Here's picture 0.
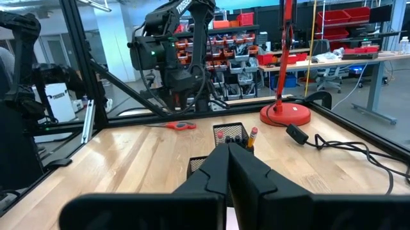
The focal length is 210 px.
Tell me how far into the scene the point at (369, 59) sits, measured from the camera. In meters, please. 2.13 m.
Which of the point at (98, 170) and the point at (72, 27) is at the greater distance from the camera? The point at (72, 27).
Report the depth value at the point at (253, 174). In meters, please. 0.07 m.
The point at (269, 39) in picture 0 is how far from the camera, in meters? 3.99 m.
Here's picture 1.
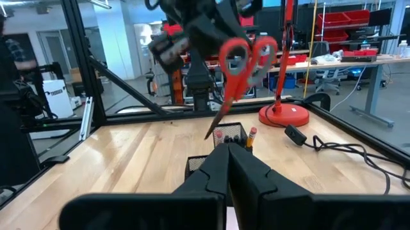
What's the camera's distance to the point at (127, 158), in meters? 0.49 m.
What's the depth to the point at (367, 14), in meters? 3.59 m.
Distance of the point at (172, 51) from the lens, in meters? 0.29 m.
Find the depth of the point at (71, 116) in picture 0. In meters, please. 3.17 m.
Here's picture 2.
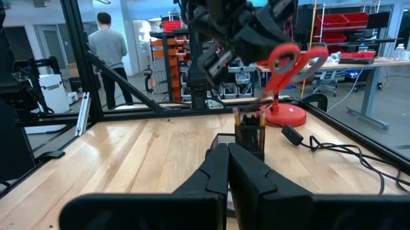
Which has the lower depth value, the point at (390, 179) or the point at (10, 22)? The point at (390, 179).
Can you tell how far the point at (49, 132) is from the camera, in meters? 2.73 m.
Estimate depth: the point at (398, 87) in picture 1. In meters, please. 3.61 m.
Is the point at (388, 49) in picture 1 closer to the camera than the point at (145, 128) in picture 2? No.
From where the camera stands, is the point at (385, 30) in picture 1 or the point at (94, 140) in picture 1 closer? The point at (94, 140) in picture 1.
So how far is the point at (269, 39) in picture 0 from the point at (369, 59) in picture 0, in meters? 2.12 m.
